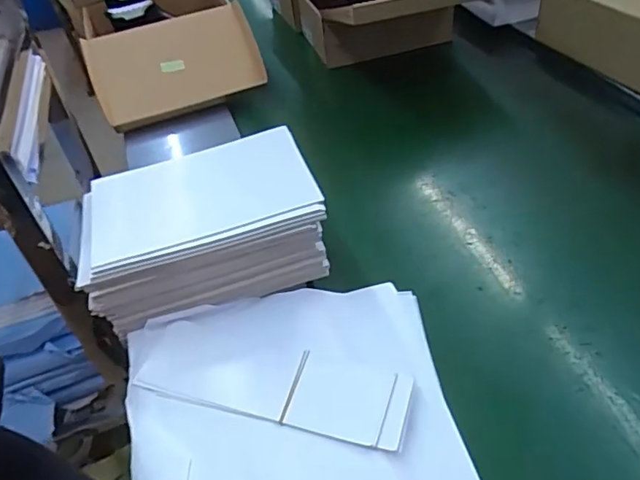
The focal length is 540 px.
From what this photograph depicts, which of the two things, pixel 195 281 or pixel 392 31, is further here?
pixel 392 31

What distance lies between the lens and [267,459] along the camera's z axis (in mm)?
608

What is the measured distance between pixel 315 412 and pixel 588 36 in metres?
0.93

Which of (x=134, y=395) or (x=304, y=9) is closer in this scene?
(x=134, y=395)

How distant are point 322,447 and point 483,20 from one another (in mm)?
1117

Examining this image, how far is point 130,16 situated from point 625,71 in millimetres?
1082

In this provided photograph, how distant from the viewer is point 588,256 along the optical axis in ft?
2.66

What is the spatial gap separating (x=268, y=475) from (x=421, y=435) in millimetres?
174

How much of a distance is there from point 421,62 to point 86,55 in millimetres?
779

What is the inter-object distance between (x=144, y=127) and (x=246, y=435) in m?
0.79

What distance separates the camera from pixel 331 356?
686mm

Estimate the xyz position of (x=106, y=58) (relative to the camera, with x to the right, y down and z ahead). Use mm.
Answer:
(-484, -410, 1231)

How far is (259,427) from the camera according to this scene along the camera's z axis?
0.62m

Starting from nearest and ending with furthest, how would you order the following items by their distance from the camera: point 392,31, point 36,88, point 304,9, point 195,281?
point 195,281 < point 36,88 < point 392,31 < point 304,9

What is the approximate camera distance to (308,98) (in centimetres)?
124.6

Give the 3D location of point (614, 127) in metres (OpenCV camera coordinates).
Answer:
(0.539, -0.206, 0.984)

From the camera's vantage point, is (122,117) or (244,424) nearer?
(244,424)

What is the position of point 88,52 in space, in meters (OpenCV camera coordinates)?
(-0.534, -0.432, 1.256)

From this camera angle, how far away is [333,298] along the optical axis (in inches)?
30.58

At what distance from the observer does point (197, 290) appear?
2.378ft

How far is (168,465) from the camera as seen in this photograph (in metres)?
0.62

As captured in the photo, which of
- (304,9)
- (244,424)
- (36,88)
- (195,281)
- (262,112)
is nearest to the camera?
(244,424)

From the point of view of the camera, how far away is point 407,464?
0.58m
